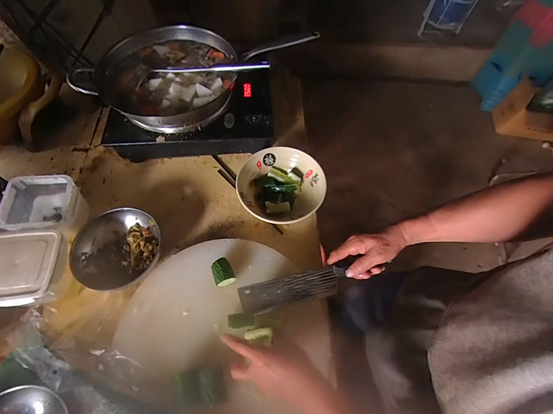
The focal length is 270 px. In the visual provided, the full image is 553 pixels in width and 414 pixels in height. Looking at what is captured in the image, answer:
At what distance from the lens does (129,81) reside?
0.661 metres

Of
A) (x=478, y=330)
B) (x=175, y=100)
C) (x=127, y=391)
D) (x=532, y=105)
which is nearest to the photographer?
(x=478, y=330)

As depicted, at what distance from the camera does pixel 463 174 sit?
5.761ft

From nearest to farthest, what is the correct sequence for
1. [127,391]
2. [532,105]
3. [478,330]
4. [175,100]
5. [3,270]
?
[478,330], [127,391], [3,270], [175,100], [532,105]

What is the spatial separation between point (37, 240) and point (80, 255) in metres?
0.079

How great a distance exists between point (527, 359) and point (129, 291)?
62.9 cm

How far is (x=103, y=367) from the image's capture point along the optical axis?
0.455m

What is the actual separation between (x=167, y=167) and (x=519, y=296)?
29.10 inches

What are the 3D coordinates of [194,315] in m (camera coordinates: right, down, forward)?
(-0.155, 0.207, 0.514)

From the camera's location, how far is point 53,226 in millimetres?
527

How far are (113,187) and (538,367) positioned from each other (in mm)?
816

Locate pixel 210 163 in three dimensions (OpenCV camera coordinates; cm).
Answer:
(-17.9, -12.0, 73.6)

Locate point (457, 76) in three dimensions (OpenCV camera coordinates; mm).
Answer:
(1372, -986, 2044)

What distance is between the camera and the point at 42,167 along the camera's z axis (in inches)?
28.47

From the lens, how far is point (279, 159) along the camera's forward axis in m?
0.676

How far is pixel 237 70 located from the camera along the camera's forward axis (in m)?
0.638

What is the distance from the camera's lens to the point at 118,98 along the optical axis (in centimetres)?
62.5

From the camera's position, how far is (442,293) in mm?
448

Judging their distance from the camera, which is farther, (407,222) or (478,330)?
(407,222)

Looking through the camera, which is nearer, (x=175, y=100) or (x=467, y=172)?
(x=175, y=100)

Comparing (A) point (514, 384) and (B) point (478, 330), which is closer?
(A) point (514, 384)

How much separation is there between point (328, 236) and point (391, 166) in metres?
0.664

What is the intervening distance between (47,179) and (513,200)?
2.779 ft
